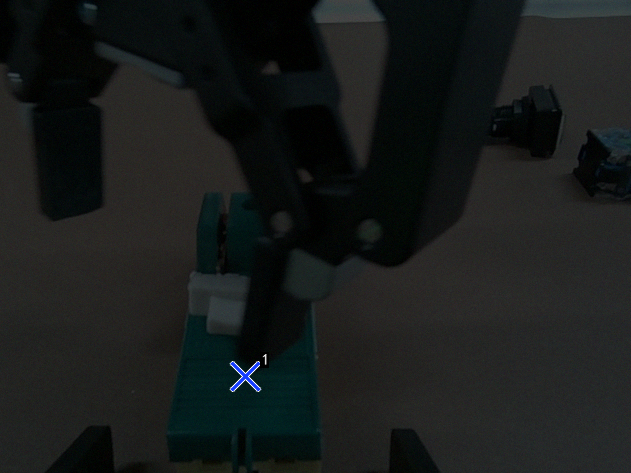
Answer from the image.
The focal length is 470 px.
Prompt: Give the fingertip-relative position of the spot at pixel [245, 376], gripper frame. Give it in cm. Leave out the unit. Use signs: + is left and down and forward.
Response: 0.1, -3.5, -2.1

